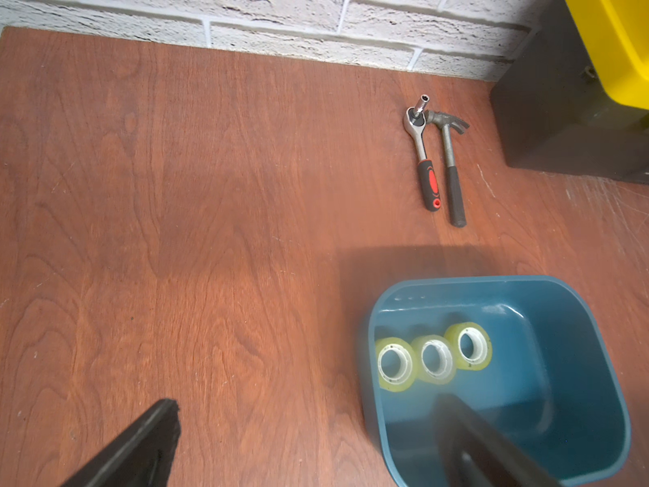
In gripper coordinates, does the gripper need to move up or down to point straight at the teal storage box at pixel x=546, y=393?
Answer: down
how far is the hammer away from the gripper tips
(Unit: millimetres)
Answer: 427
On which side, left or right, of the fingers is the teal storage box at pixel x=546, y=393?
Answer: right
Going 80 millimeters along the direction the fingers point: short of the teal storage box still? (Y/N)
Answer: Y.
